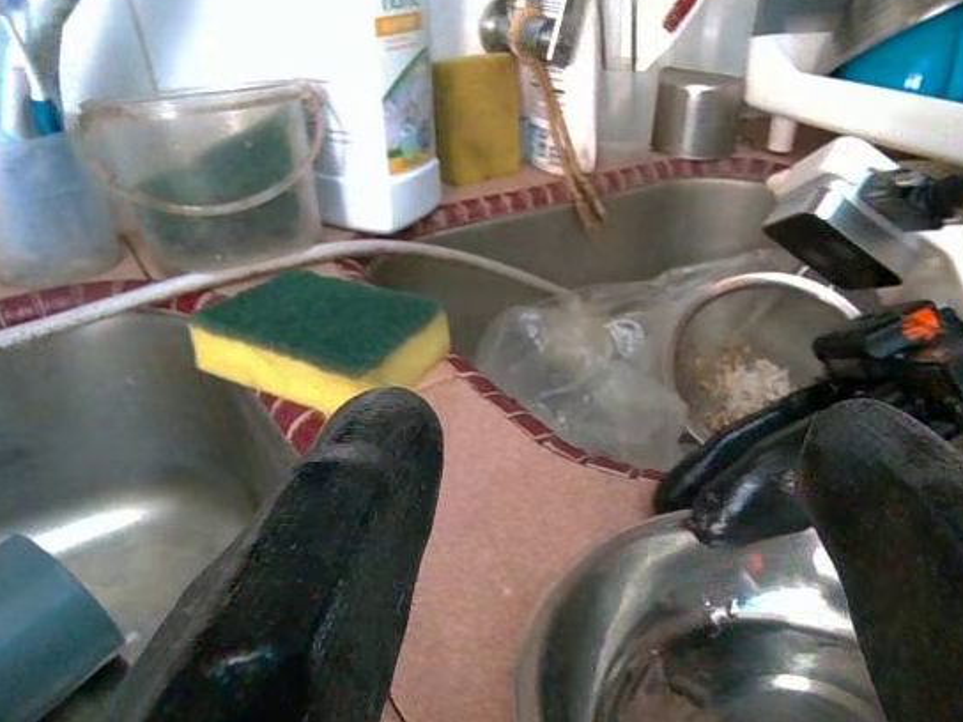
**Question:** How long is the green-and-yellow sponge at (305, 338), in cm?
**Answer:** It's about 10.6 centimetres long.

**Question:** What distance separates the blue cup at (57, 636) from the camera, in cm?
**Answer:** Estimated at 32.3 centimetres.

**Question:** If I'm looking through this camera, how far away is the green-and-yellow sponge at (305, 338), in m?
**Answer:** It's 0.304 metres away.

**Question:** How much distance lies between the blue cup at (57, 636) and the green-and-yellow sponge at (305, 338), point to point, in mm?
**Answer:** About 181 millimetres.

